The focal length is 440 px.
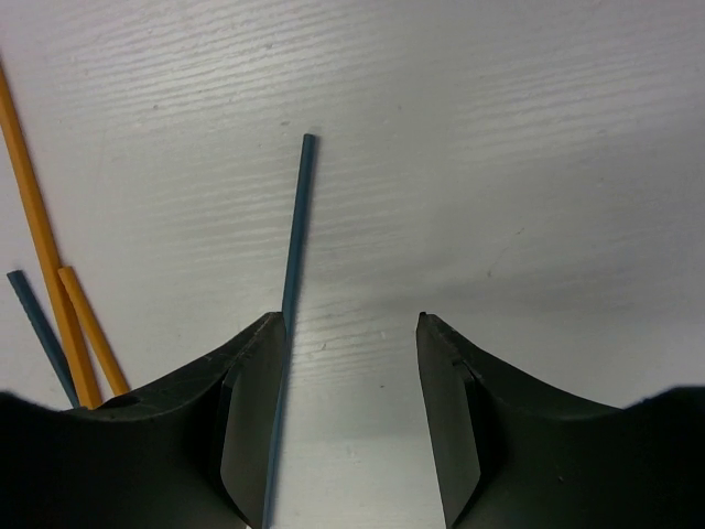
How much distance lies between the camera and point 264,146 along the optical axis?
0.511ft

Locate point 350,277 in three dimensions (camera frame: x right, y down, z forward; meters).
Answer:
(0.001, 0.005, 0.165)

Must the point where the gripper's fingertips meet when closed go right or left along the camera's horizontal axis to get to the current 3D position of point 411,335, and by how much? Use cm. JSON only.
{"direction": "right", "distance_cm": 2.4}

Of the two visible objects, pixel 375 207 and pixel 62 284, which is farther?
pixel 62 284

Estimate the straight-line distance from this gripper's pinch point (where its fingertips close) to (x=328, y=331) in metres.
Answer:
0.03

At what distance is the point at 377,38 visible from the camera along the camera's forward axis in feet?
0.46

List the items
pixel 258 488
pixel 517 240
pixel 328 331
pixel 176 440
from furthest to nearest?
pixel 328 331
pixel 517 240
pixel 258 488
pixel 176 440

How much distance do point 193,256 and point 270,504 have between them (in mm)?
124

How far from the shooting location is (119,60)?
0.15 m

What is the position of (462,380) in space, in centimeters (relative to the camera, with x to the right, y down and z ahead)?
(2.3, 2.4, 8.7)

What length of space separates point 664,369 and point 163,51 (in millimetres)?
214

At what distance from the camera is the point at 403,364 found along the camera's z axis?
173 mm

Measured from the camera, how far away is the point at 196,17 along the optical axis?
0.480ft

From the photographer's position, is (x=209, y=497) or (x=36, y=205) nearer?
(x=209, y=497)

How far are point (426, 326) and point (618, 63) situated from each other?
0.10 metres

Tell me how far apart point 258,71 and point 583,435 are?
0.476 ft

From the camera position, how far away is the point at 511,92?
0.456 ft

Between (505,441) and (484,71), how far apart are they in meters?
0.12

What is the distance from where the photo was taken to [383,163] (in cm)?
15.1

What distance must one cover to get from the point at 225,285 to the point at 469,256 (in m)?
0.10

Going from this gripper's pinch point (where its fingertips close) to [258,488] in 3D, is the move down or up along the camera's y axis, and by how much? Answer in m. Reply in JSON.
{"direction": "down", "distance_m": 0.038}

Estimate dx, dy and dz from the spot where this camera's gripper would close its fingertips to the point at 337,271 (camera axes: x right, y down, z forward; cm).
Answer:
(-0.4, -1.7, 1.6)

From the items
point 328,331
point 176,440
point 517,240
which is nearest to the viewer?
point 176,440

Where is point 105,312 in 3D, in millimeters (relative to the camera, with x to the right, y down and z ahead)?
(-105, 21, 186)

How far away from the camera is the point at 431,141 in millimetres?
147

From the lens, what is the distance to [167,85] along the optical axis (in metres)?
0.15

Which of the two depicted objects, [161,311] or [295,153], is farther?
[161,311]
